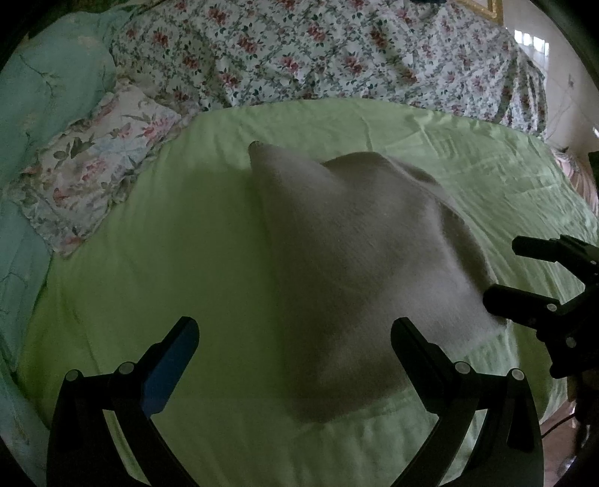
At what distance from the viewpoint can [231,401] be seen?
163mm

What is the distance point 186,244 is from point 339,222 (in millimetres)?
196

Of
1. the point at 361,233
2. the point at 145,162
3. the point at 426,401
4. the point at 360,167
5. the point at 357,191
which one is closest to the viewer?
the point at 426,401

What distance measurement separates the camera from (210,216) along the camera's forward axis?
29.3 centimetres

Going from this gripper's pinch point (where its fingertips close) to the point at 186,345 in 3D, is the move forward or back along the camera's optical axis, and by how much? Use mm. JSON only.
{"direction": "back", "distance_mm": 39}

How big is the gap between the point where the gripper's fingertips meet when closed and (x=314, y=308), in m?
0.032

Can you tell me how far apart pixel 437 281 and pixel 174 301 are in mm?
263

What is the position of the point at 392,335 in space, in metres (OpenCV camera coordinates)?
(0.051, 0.044, 0.107)

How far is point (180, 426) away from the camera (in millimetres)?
145

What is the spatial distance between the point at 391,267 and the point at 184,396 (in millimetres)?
216

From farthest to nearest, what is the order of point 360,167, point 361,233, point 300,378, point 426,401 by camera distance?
point 360,167, point 361,233, point 300,378, point 426,401

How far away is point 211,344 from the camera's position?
0.196 meters

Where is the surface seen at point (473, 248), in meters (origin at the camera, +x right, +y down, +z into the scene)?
(0.181, -0.001, 0.181)

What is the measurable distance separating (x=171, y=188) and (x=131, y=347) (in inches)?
10.05

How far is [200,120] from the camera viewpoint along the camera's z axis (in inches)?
16.74

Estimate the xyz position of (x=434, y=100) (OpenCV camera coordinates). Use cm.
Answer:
(37.2, -39.9, 43.1)

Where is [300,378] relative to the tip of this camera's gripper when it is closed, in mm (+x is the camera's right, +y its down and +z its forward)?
(4, 58, 17)

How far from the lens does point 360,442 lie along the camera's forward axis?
5.25 inches

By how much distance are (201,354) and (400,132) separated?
0.495m

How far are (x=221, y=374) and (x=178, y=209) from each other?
240 millimetres

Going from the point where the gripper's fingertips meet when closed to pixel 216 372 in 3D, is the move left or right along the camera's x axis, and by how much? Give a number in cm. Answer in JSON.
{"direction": "left", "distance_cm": 7.1}

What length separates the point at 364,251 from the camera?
169mm

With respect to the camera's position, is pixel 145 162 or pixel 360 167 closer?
pixel 360 167

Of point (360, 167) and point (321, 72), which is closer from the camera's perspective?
point (360, 167)

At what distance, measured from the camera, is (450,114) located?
44.4 centimetres

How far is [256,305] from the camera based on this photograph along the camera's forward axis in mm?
218

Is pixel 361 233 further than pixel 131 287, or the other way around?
pixel 131 287
